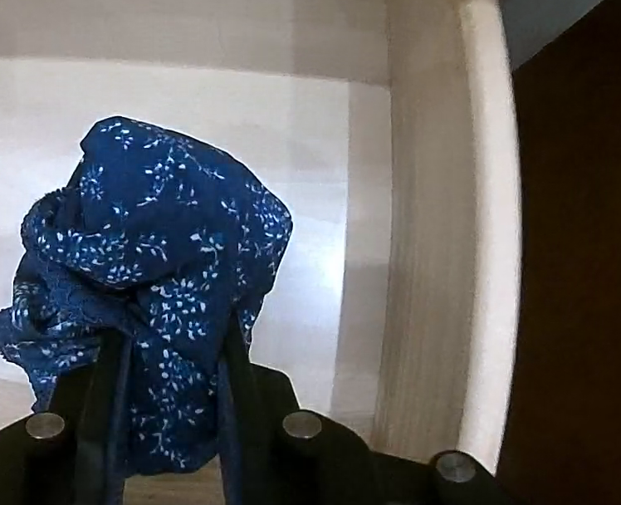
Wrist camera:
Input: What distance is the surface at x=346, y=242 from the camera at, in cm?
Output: 19.7 centimeters
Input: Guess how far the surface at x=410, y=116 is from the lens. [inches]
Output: 7.4 inches
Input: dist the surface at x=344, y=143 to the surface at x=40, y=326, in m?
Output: 0.136 meters
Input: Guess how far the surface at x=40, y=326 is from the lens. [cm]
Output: 10.0 centimeters
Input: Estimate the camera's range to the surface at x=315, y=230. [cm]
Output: 19.5 centimeters
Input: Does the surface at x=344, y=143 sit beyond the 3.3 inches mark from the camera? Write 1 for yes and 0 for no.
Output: 1
